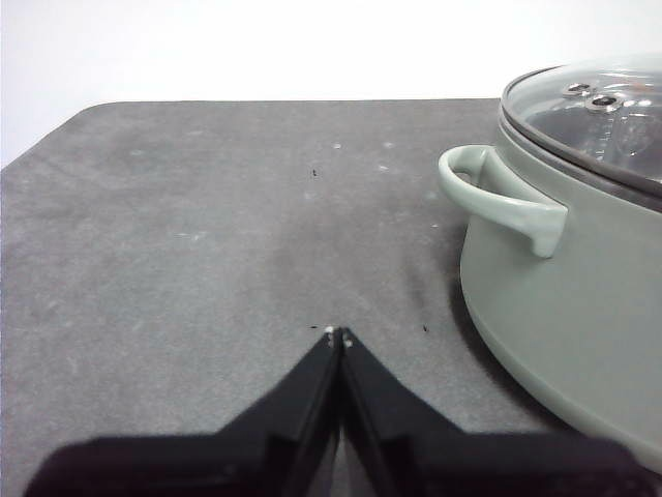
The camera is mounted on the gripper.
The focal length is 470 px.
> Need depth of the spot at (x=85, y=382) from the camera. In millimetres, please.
266 millimetres
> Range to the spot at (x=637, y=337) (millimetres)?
181 millimetres
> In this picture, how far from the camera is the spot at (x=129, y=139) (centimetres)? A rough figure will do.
60 centimetres
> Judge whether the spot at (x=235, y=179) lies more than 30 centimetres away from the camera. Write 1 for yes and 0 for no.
1
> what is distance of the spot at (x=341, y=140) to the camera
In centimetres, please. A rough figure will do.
59 centimetres
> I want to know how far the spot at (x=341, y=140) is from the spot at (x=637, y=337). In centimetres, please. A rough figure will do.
46 centimetres
